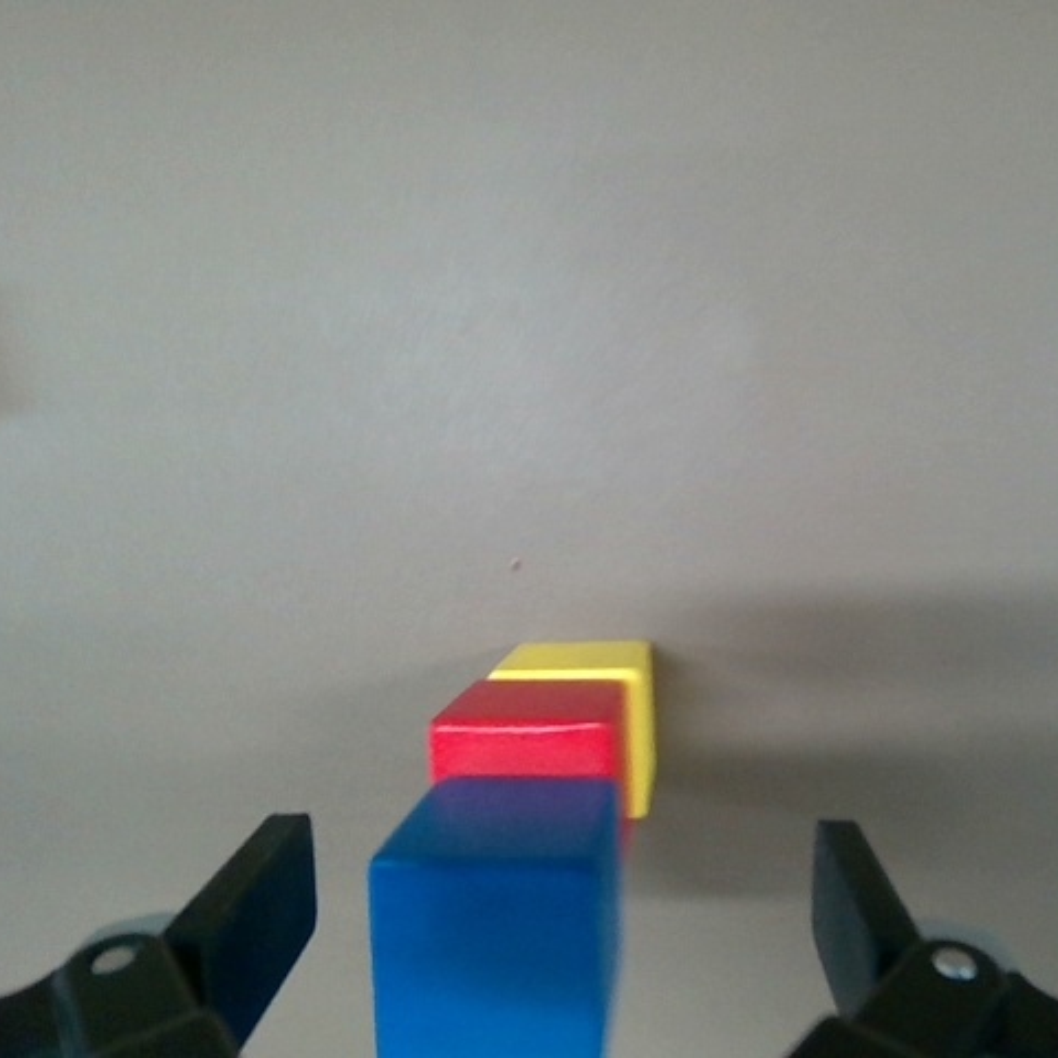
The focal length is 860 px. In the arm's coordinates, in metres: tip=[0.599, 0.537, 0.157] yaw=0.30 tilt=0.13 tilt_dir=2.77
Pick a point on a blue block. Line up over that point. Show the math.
Blue block: at (494, 887)
Spot straight below the gripper: (609, 755)
Gap right in the picture ≈ -0.017 m
Gap up in the picture ≈ -0.012 m
Picture right, in the arm's axes = (cos(yaw), sin(yaw)) = (cos(0.30), sin(0.30)) = (0.955, 0.296)
Picture up, in the arm's axes = (-sin(yaw), cos(yaw)) = (-0.296, 0.955)
Move = gap right × picture right + gap up × picture up = -0.017 × (0.955, 0.296) + (-0.012) × (-0.296, 0.955) = (-0.013, -0.016) m
Target = tip + move = (0.599, 0.537) + (-0.013, -0.016) = (0.586, 0.521) m
Distance to move = √((-0.013)² + (-0.016)²) = 0.021 m
Lined up before the move (within 0.02 m)? 0.021 ≥ 0.02, so no
